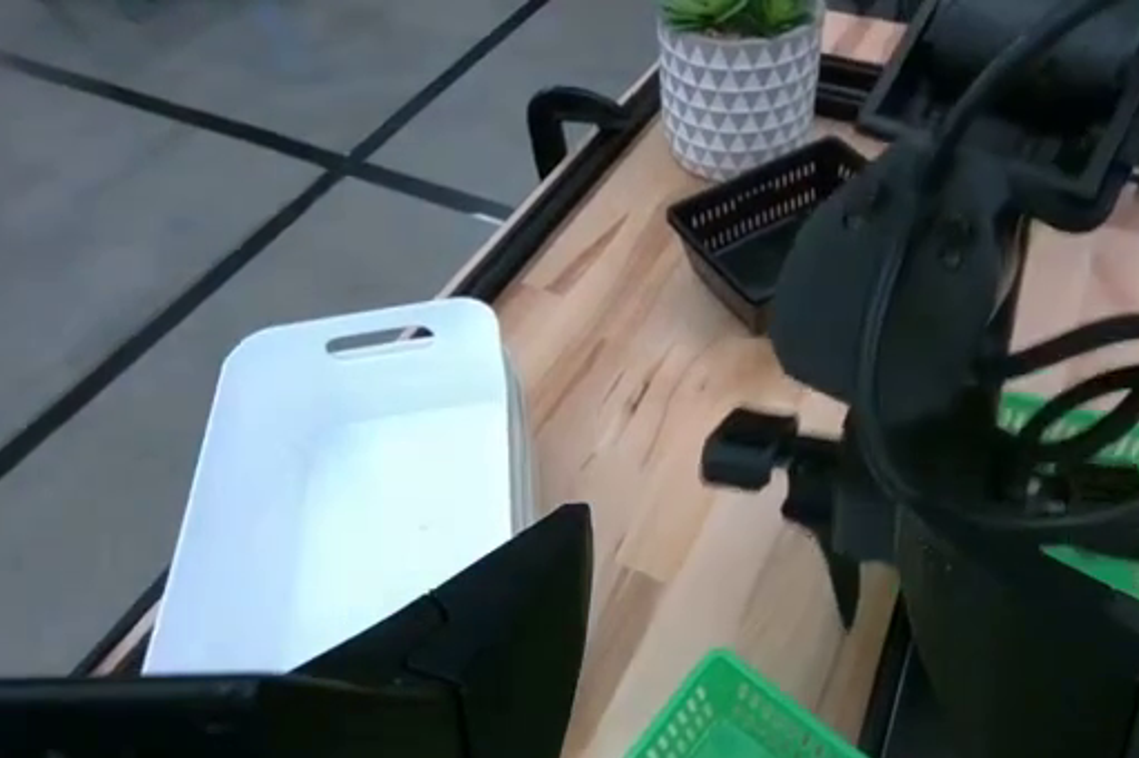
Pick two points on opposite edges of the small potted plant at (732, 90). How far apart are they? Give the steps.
True size ≈ 12.4 cm
Edges: (660, 90), (814, 90)
Size in the image = 814 - 660 = 154 px
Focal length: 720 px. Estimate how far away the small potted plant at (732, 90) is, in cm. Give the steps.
Distance = focal length · true size / size in the image = 720 · 12.4 / 154 = 58.0 cm
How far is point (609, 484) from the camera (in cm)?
45.6
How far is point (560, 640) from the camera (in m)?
0.087
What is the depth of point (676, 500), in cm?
44.7
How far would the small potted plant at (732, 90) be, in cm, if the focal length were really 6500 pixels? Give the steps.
Distance = focal length · true size / size in the image = 6500 · 12.4 / 154 = 523.4 cm
